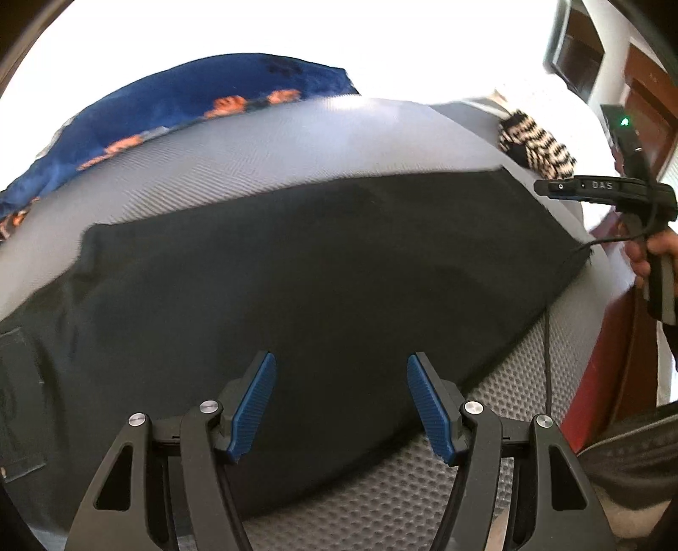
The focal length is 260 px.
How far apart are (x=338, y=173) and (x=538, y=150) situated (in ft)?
2.115

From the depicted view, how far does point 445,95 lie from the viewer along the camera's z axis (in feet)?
1.971

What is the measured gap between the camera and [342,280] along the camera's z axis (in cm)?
16.0

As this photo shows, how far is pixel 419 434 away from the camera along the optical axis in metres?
0.112

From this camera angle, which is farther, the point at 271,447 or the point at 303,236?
the point at 303,236

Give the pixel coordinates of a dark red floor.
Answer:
(606, 360)

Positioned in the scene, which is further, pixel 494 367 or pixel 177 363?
pixel 494 367

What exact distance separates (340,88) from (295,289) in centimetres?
47.8

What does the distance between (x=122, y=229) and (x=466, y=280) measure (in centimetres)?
27.8

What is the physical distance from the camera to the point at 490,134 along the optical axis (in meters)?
0.582

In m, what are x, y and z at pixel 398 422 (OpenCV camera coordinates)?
(0.028, 0.067, 0.114)

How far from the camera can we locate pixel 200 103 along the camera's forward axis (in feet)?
0.948

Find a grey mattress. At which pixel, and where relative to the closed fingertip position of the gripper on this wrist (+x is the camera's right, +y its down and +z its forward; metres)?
[254,161], offset (-0.092, -0.167, 0.113)

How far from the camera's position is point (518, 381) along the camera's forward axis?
131mm

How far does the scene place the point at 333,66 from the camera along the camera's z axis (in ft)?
1.381

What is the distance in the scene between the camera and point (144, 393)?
10.2 cm

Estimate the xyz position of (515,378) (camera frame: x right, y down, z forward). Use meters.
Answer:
(0.111, 0.059, 0.132)

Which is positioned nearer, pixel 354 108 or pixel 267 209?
pixel 267 209

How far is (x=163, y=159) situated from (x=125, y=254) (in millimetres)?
181
